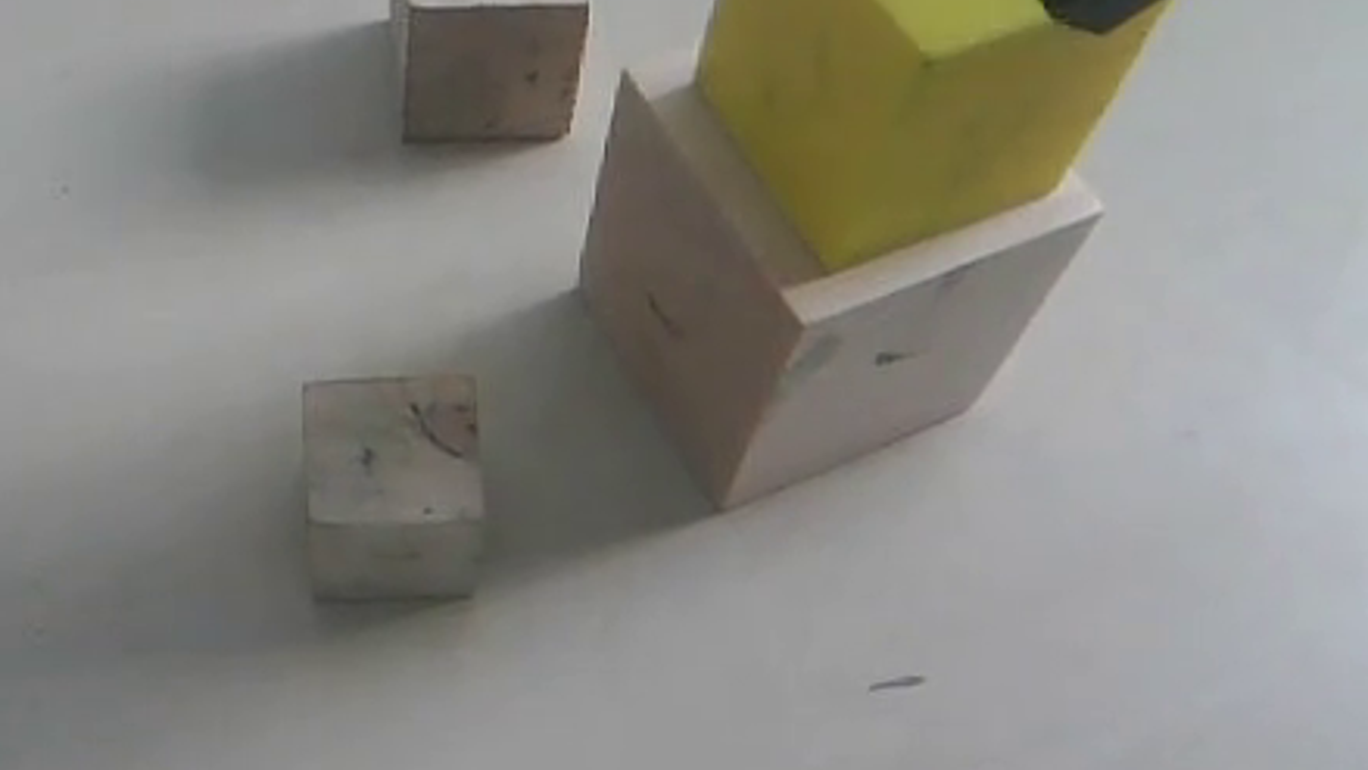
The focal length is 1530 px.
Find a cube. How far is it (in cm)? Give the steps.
Position in the image: (889, 73)
Opposite edges: (699, 84), (1120, 84)
Size in the image = 1120 - 699 = 421 px
Real size ≈ 8.6 cm
Distance from the camera = focal length · real size / size in the image = 1530 · 8.6 / 421 = 31.3 cm
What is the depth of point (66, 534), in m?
0.375
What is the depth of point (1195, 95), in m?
0.470
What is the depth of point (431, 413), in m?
0.353
